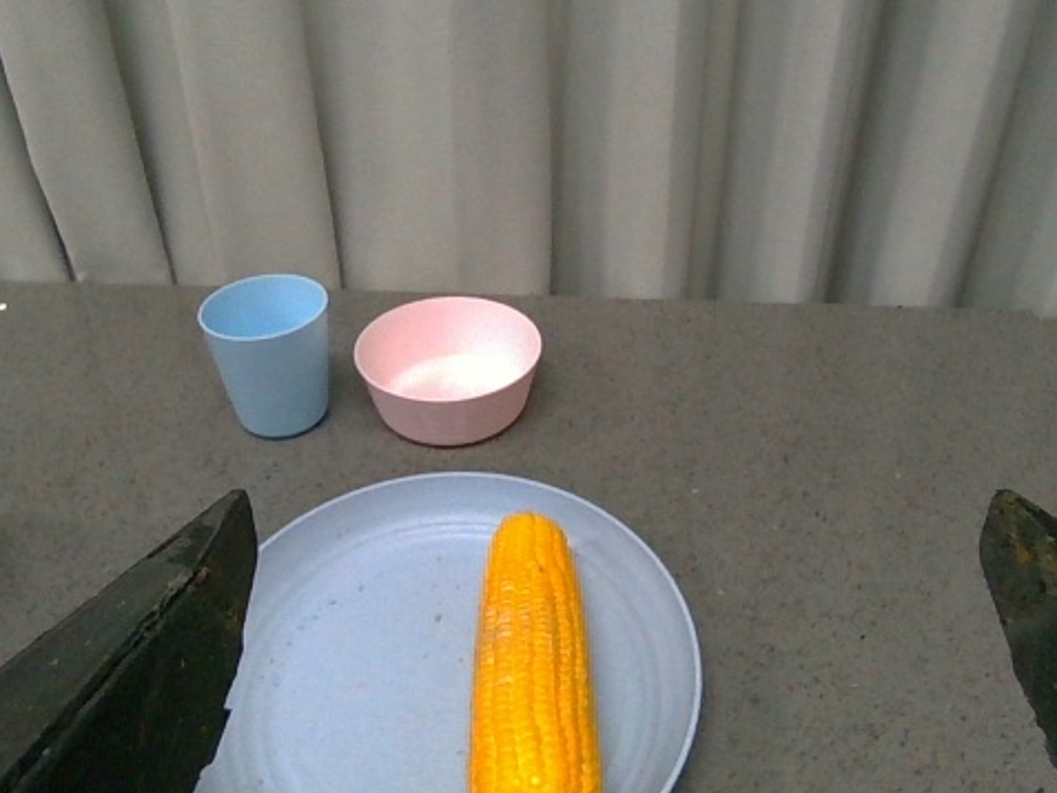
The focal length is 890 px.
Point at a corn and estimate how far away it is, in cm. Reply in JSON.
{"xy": [535, 756], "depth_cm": 31.8}
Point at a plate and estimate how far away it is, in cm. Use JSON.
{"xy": [346, 701], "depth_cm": 38.7}
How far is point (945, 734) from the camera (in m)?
0.378
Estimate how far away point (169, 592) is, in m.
0.080
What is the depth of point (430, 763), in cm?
36.3
